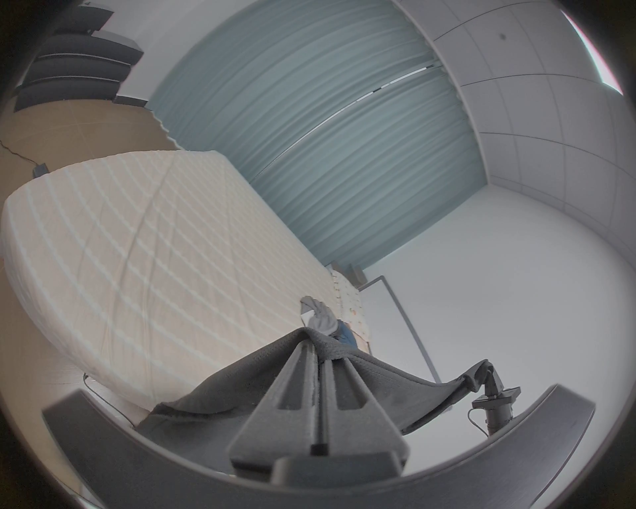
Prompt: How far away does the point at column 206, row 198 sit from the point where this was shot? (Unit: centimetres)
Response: roughly 73.0 centimetres

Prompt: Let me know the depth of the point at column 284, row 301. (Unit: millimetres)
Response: roughly 830 millimetres

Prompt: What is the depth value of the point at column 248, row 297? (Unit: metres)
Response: roughly 0.639 metres

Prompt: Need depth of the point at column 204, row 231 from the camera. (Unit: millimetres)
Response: roughly 613 millimetres

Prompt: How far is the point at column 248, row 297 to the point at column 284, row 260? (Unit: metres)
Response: roughly 0.487 metres

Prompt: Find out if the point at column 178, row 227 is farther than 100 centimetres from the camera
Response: nope

